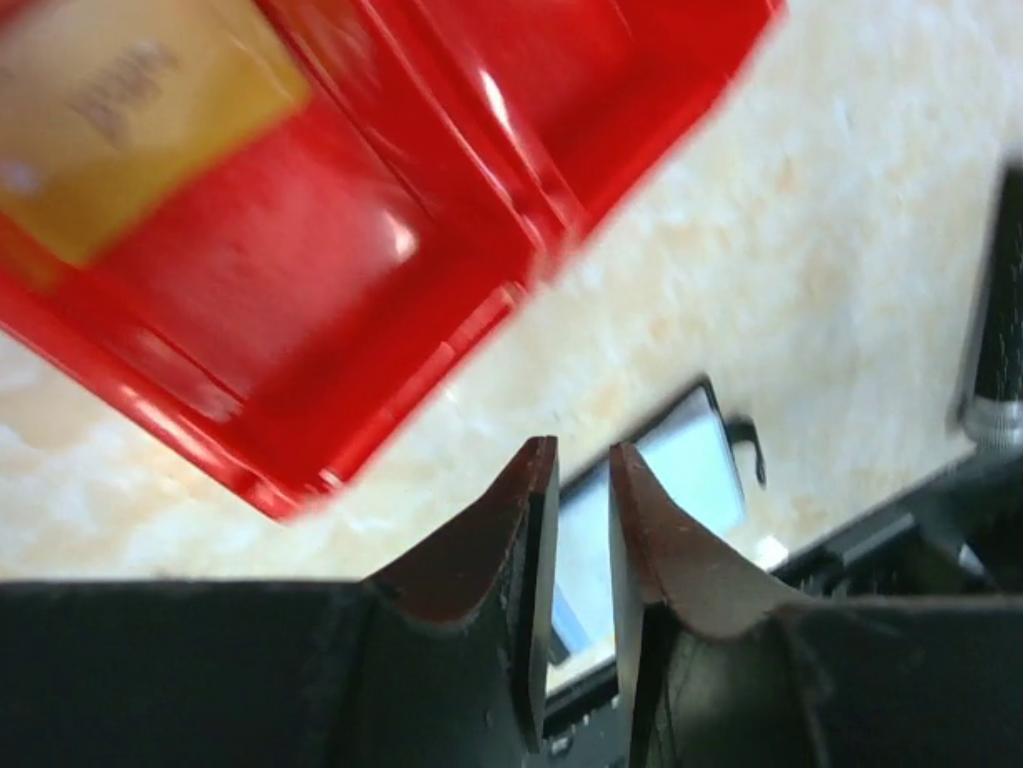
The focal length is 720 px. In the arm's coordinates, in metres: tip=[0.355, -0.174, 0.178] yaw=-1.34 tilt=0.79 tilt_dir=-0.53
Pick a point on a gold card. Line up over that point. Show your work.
Gold card: at (132, 77)
Going straight down, the gripper lands at: (338, 304)
Gap right in the picture ≈ -0.056 m
Gap up in the picture ≈ 0.079 m
Picture right, in the arm's axes = (cos(yaw), sin(yaw)) = (cos(-1.34), sin(-1.34)) = (0.229, -0.973)
Picture up, in the arm's axes = (-sin(yaw), cos(yaw)) = (0.973, 0.229)
Move = gap right × picture right + gap up × picture up = -0.056 × (0.229, -0.973) + 0.079 × (0.973, 0.229) = (0.064, 0.073) m
Target = tip + move = (0.355, -0.174) + (0.064, 0.073) = (0.419, -0.101) m
Length of the move = √(0.064² + 0.073²) = 0.097 m
Lined up to begin with (within 0.02 m)? 0.097 ≥ 0.02, so no
